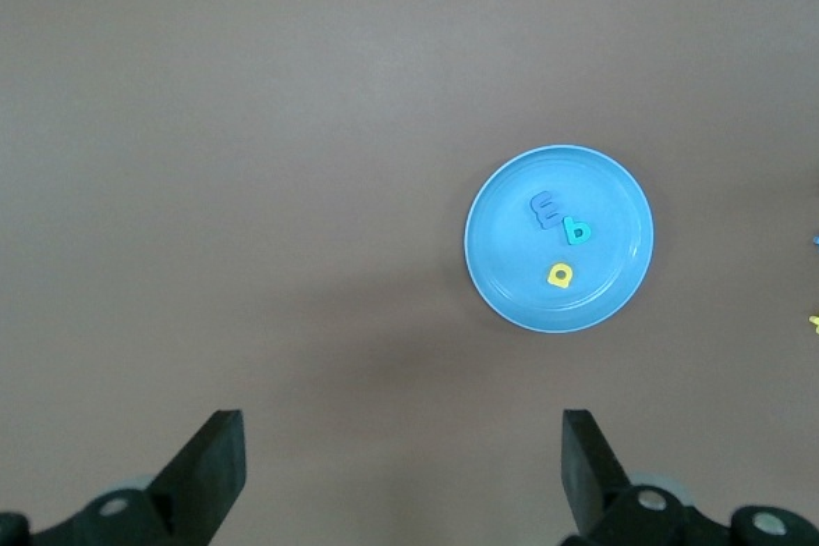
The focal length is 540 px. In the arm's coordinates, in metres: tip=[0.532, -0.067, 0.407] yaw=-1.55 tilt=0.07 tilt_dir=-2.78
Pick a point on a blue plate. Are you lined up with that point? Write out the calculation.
Blue plate: pixel (560, 226)
Spot straight below the gripper: (419, 216)
Gap right in the picture ≈ 0.150 m
Gap up in the picture ≈ -0.014 m
Picture right, in the arm's axes = (cos(yaw), sin(yaw)) = (cos(-1.55), sin(-1.55)) = (0.021, -1.000)
Picture up, in the arm's axes = (-sin(yaw), cos(yaw)) = (1.000, 0.021)
Move = gap right × picture right + gap up × picture up = 0.150 × (0.021, -1.000) + (-0.014) × (1.000, 0.021) = (-0.011, -0.150) m
Goal = tip + move = (0.532, -0.067) + (-0.011, -0.150) = (0.521, -0.217) m
Length of the move = √((-0.011)² + (-0.150)²) = 0.150 m
Lined up (within 0.02 m)? 0.150 ≥ 0.02, so no
